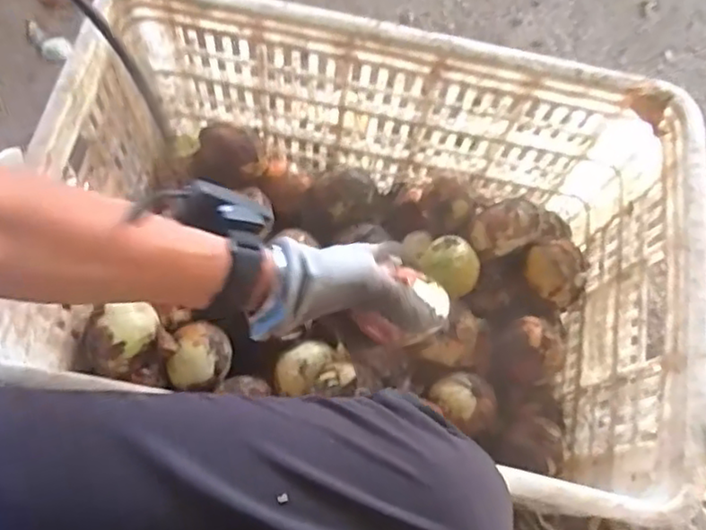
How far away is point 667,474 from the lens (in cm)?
46.4

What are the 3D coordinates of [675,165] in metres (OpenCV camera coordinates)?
(0.260, -0.081, 0.545)

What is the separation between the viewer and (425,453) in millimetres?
359

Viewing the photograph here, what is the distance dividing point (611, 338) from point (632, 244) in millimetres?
85

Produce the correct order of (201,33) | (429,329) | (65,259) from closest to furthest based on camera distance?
(65,259) → (429,329) → (201,33)

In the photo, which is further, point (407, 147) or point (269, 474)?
point (407, 147)

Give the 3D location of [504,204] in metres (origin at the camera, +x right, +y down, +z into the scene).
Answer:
(0.165, -0.067, 0.731)

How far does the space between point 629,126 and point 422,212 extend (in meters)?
0.250

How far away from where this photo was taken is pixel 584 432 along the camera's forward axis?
24.00 inches

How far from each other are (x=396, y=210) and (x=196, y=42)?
296mm

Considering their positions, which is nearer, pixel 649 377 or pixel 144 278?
pixel 144 278

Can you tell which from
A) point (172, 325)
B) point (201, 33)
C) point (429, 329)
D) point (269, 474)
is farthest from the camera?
point (172, 325)

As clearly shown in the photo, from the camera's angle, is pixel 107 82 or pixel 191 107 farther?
pixel 191 107

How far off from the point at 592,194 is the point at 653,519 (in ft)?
1.137

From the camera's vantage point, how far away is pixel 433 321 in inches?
20.02

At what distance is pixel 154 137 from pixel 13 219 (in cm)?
34.8

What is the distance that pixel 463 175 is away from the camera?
2.332ft

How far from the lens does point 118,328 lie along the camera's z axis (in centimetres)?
58.3

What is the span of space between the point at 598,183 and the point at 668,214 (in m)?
0.133

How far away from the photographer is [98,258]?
0.386m

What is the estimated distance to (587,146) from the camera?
616mm

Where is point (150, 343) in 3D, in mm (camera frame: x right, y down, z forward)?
(-183, 71, 596)

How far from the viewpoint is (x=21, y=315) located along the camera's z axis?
487 mm
